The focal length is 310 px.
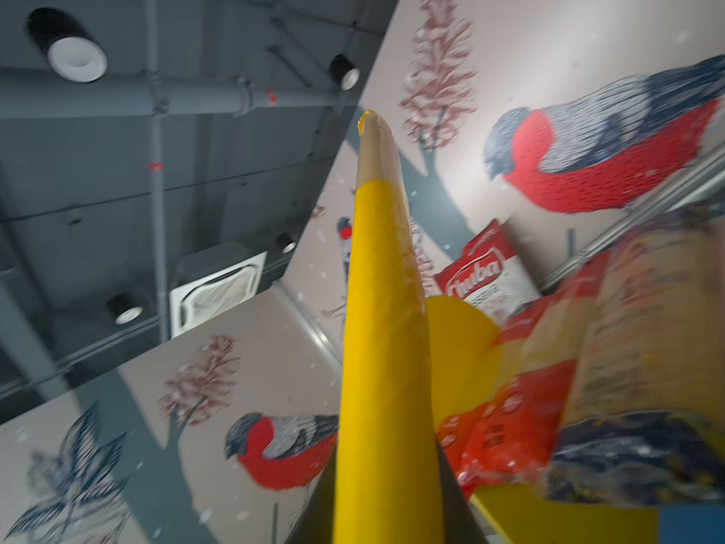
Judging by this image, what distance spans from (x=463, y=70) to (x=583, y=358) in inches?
19.58

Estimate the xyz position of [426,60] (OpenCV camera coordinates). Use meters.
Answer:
(0.119, -0.364, 0.548)

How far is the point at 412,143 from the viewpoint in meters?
0.62

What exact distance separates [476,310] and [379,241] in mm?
376

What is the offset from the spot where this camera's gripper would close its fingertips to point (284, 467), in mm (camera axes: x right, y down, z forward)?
(-204, 423, 722)

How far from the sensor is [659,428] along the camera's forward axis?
11.8cm

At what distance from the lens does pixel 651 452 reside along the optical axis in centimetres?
11.5

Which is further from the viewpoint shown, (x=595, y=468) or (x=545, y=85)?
(x=545, y=85)

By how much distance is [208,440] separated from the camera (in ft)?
2.57

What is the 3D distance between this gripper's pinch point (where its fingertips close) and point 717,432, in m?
0.13

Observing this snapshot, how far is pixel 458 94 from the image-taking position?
0.53 m

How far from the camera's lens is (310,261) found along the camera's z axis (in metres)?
0.96

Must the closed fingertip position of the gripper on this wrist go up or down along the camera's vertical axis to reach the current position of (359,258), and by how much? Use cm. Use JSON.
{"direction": "up", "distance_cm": 5.3}

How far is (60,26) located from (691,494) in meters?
1.80

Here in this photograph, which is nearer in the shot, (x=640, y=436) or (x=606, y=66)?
(x=640, y=436)

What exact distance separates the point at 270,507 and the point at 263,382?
28.0 cm

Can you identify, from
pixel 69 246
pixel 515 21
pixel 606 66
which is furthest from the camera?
pixel 69 246

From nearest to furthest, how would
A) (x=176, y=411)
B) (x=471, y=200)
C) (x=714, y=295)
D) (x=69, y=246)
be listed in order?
(x=714, y=295) < (x=471, y=200) < (x=176, y=411) < (x=69, y=246)

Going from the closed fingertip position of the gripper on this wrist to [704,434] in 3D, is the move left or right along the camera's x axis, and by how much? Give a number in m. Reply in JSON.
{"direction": "right", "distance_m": 0.126}

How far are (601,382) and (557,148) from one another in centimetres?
42.3

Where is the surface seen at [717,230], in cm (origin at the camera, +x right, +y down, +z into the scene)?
(28.3, -3.1, 22.0)

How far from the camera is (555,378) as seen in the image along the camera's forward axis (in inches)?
8.21

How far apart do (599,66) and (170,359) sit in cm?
105.7

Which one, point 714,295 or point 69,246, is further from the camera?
point 69,246

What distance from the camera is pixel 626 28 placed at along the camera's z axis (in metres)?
0.36

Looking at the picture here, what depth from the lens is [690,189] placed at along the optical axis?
36.7 cm

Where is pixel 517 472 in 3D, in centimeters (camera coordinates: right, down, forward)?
(9.5, 11.5, 18.2)
